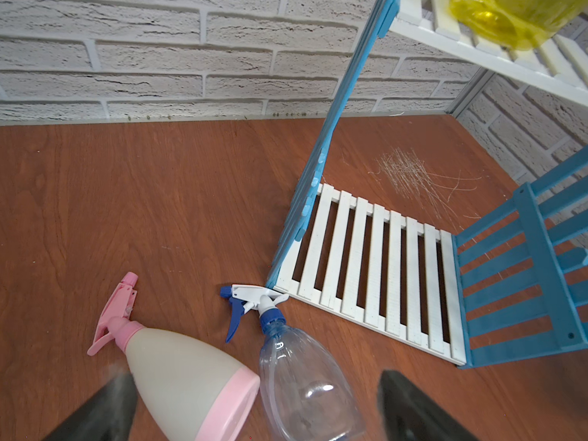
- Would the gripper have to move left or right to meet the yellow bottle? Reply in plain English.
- That's right.
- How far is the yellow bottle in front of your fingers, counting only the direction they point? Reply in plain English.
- About 17.1 cm.
